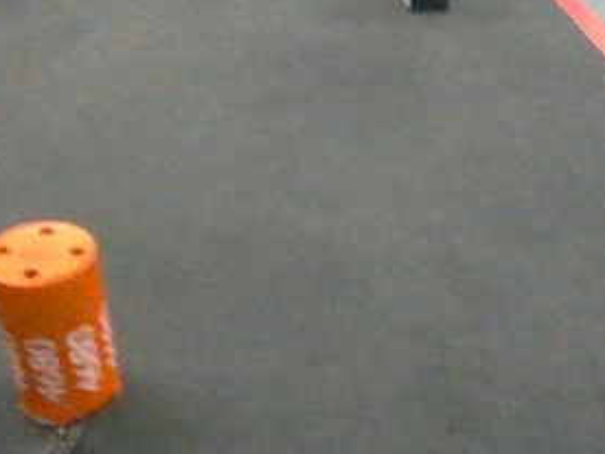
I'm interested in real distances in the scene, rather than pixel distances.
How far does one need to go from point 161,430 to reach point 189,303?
3.66 inches

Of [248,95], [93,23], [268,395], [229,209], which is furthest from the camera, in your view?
[93,23]

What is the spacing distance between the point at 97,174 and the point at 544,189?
0.974 feet

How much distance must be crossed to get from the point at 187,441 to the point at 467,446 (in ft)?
0.402

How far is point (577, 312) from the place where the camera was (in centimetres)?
46.5

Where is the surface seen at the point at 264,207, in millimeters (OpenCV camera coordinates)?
(-24, -12, 555)

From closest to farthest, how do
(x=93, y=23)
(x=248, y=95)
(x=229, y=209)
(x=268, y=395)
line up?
(x=268, y=395) < (x=229, y=209) < (x=248, y=95) < (x=93, y=23)

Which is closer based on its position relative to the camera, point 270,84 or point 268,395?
point 268,395

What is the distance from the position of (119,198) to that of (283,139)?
0.136m

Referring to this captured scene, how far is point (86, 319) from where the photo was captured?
36.8 centimetres

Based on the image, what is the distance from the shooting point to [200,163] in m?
0.606

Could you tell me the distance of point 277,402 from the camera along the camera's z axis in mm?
403

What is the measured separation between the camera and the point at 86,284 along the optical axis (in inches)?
14.24

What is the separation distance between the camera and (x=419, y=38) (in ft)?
2.732

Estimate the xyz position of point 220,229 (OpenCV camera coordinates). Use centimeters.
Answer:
(-4.9, 0.2, 53.3)

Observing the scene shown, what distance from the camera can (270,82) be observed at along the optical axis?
73.6cm

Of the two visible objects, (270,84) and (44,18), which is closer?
(270,84)

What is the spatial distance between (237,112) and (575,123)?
260 millimetres

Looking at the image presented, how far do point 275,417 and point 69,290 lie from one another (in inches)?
4.27

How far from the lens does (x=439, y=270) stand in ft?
1.632

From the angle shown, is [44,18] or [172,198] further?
[44,18]

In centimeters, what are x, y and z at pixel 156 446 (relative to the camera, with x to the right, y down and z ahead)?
(-6.3, 9.5, 38.0)

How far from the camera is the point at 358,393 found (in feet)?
1.339
